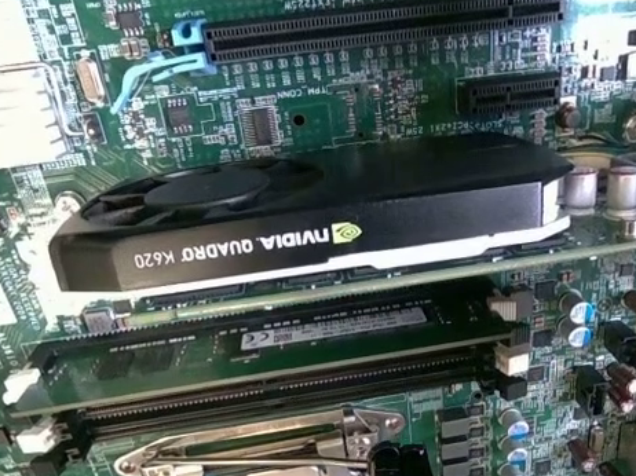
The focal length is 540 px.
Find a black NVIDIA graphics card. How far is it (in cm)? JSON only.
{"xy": [388, 204], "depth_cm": 8.7}
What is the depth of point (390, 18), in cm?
12.8
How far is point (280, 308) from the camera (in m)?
0.169
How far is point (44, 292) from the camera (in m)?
0.157
